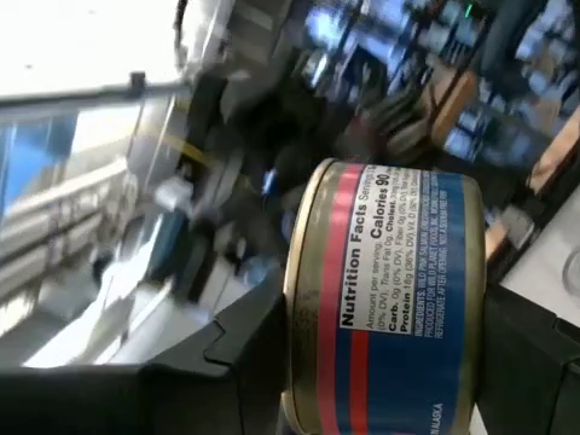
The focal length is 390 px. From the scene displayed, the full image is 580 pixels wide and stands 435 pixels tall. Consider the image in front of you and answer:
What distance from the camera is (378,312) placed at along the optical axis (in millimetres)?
83

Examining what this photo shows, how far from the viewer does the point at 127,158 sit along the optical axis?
409.4 centimetres

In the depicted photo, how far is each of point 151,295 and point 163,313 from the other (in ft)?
0.829

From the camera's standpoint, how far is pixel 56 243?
11.559 feet

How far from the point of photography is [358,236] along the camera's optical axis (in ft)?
0.290

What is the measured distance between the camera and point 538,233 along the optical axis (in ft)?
2.311

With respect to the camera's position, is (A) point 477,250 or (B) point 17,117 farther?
(B) point 17,117

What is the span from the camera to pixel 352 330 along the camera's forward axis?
84 millimetres

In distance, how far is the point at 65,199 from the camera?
11.288 feet

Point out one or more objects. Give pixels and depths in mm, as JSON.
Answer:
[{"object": "blue-and-red labelled tin", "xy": [383, 296], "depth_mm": 83}]

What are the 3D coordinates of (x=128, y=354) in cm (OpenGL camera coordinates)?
(-163.8, -140.8, -417.0)

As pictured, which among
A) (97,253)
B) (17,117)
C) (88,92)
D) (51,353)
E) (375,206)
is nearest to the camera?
(375,206)

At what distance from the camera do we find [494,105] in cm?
207.7

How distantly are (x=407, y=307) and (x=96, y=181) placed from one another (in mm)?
4081

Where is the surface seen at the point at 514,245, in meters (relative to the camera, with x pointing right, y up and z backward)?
(0.459, -0.058, -0.752)

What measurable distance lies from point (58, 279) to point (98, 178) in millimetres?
996

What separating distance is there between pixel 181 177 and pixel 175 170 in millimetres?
110

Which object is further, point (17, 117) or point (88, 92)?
point (88, 92)
